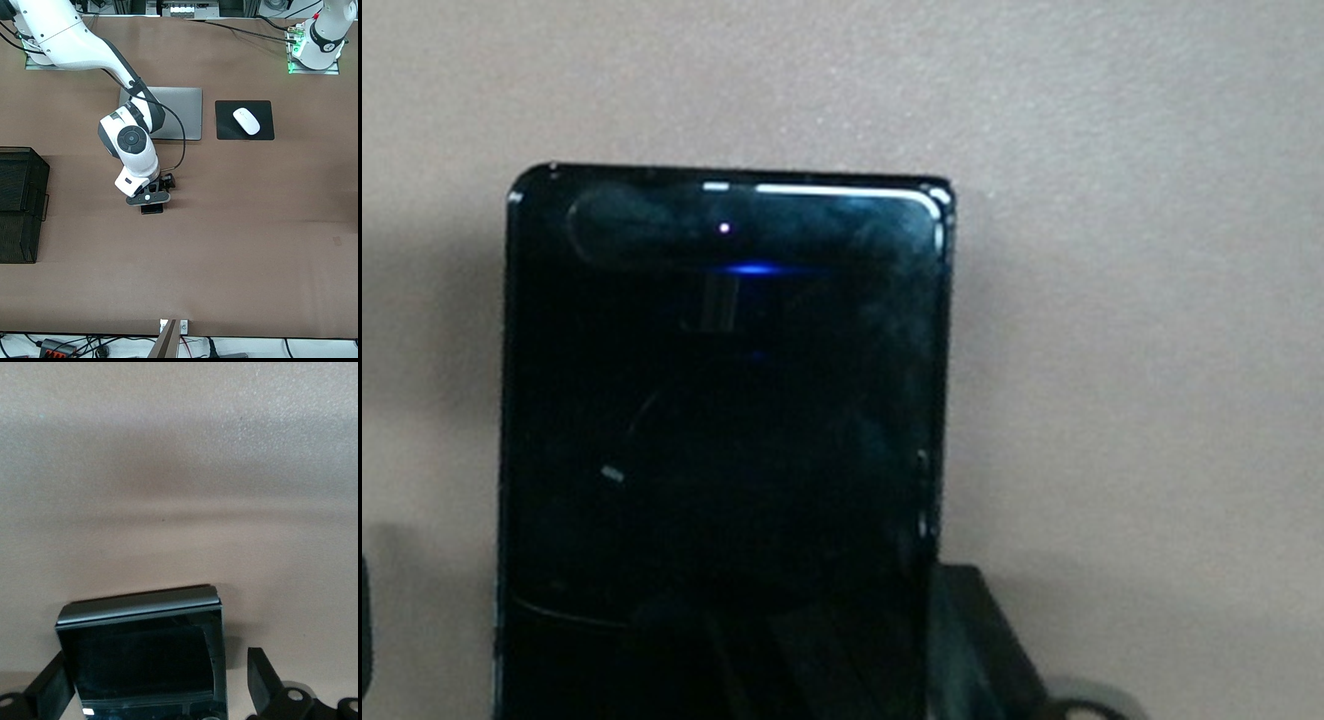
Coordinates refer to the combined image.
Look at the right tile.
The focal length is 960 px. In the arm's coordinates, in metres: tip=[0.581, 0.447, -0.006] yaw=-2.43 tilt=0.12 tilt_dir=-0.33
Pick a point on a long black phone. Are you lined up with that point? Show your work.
Long black phone: at (720, 492)
Spot straight below the gripper: (657, 583)
Error right in the image: about 0.013 m
Error up in the image: about 0.022 m
Image right, in the arm's axes = (cos(yaw), sin(yaw)) = (cos(-2.43), sin(-2.43)) = (-0.757, -0.653)
Image up, in the arm's axes = (-sin(yaw), cos(yaw)) = (0.653, -0.757)
Move = error right * image right + error up * image up = 0.013 * (-0.757, -0.653) + 0.022 * (0.653, -0.757) = (0.005, -0.025) m
Target = tip + move = (0.581, 0.447) + (0.005, -0.025) = (0.586, 0.422) m
Distance to move = sqrt(0.005^2 + (-0.025)^2) = 0.025 m
Lined up (within 0.02 m)? 0.025 >= 0.02, so no
